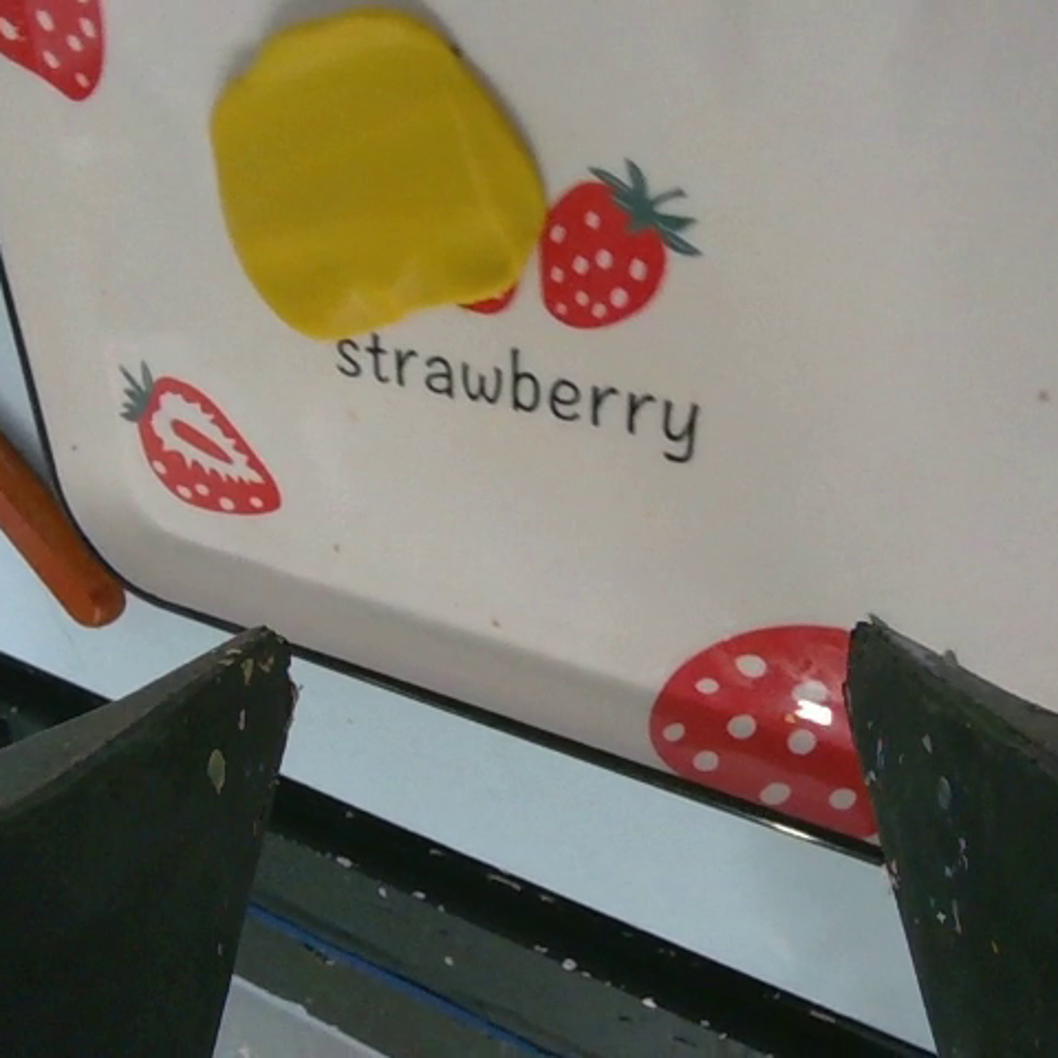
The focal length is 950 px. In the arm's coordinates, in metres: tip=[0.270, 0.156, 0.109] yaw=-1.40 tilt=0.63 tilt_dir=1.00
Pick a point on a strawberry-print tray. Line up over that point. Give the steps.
Strawberry-print tray: pixel (909, 358)
Spot straight below the gripper: (760, 445)
Offset right in the image ~ 0.030 m
Offset up in the image ~ 0.025 m
Image right, in the arm's axes = (cos(yaw), sin(yaw)) = (cos(-1.40), sin(-1.40)) = (0.170, -0.985)
Image up, in the arm's axes = (-sin(yaw), cos(yaw)) = (0.985, 0.170)
Move = offset right * image right + offset up * image up = 0.030 * (0.170, -0.985) + 0.025 * (0.985, 0.170) = (0.030, -0.025) m
Goal = tip + move = (0.270, 0.156) + (0.030, -0.025) = (0.300, 0.131) m
Length of the move = sqrt(0.030**2 + (-0.025)**2) = 0.039 m
Lined up already (within 0.02 m)? 0.039 >= 0.02, so no
